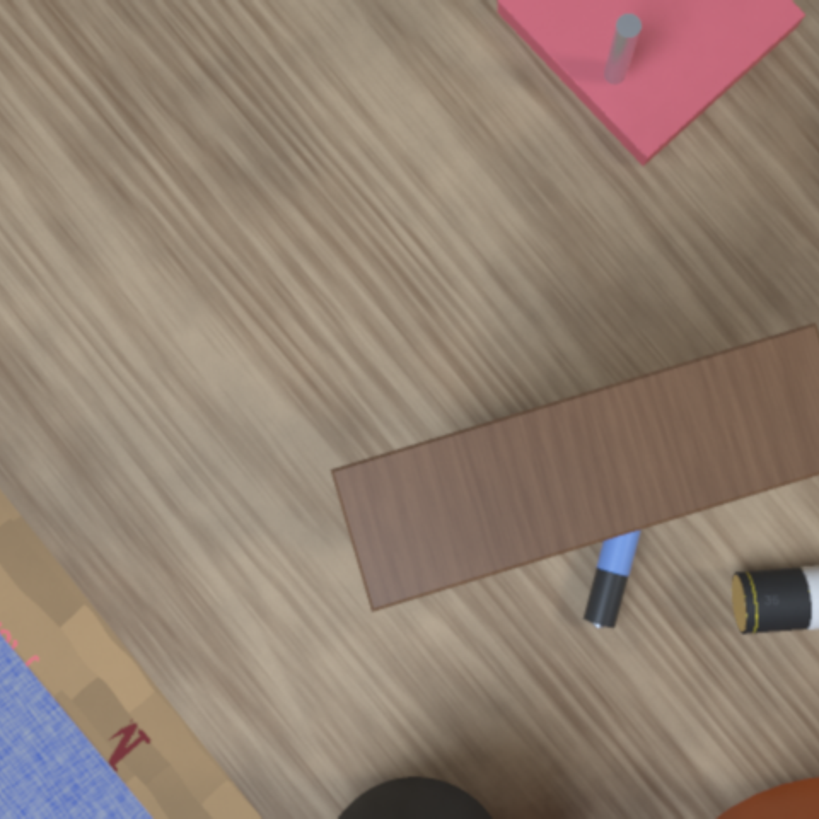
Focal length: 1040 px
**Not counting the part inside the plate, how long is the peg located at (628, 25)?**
~4.7 centimetres.

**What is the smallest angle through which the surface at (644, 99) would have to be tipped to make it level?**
~0°.

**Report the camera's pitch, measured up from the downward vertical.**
~6°.

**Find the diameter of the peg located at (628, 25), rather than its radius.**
~1.0 centimetres.

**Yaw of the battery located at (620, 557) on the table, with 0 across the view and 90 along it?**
~74°.

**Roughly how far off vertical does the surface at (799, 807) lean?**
~2°.

